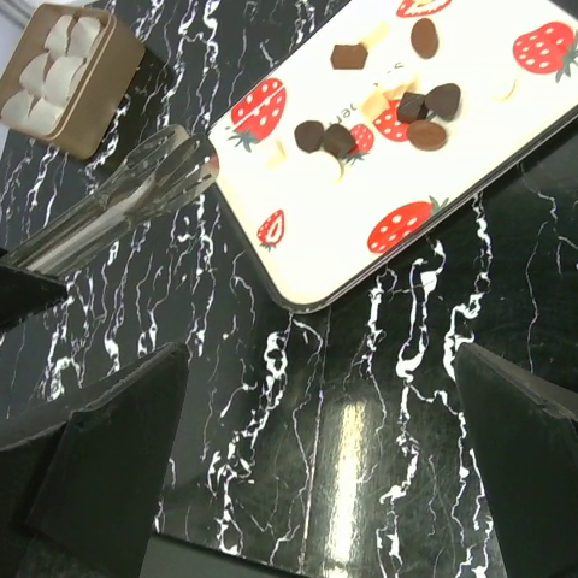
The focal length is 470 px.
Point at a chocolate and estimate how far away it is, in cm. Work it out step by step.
Location: (348, 57)
Opposite edges: (331, 56), (366, 56)
Span in pixels = 366 - 331 = 35 px
Actual span ≈ 3.6 cm
Distance = focal length × actual span / span in pixels = 470 × 3.6 / 35 = 48.3 cm
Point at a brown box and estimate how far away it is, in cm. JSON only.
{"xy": [77, 133], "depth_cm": 60.4}
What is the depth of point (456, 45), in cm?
44.2
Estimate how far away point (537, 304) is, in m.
0.37
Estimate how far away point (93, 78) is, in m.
0.59
